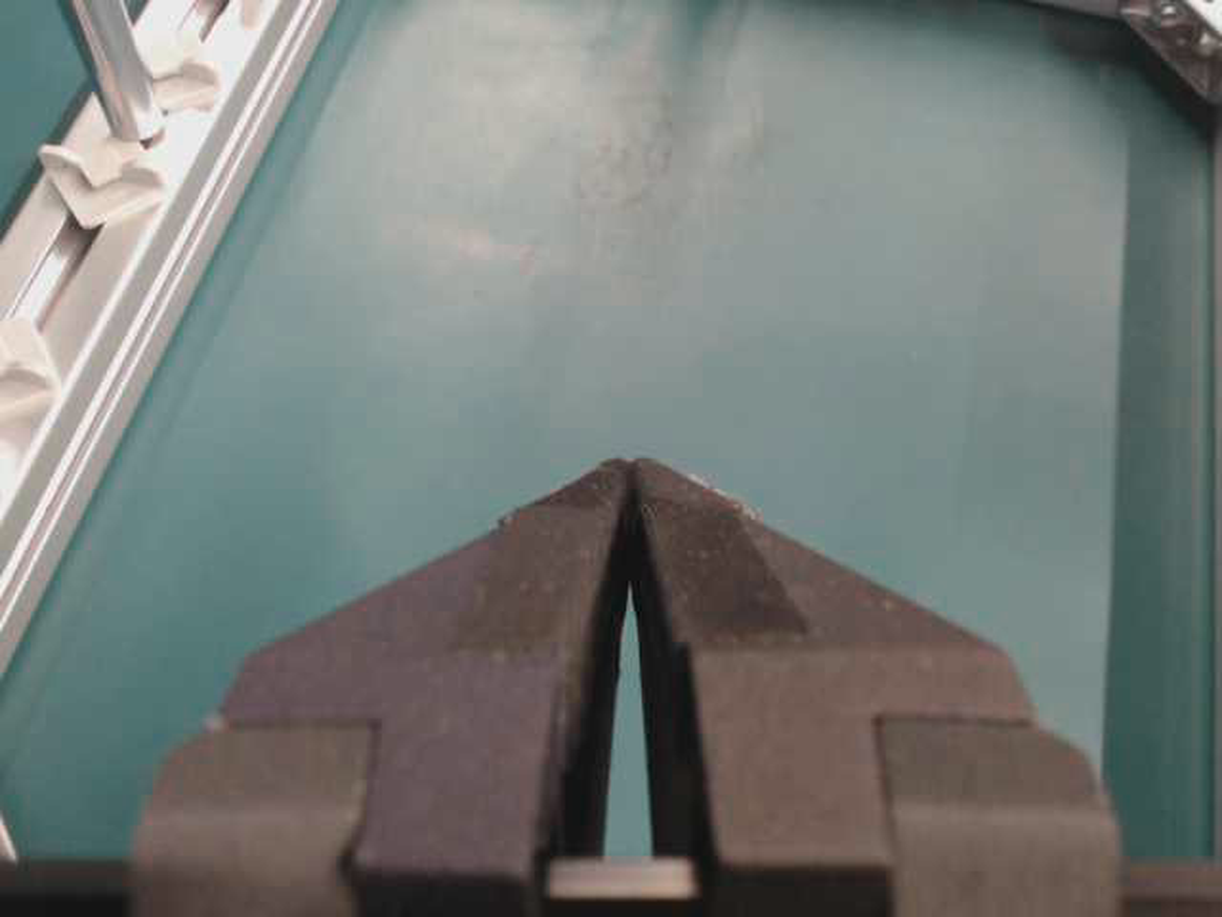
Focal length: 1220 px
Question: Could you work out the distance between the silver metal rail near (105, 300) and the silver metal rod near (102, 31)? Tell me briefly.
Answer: ~2.0 in

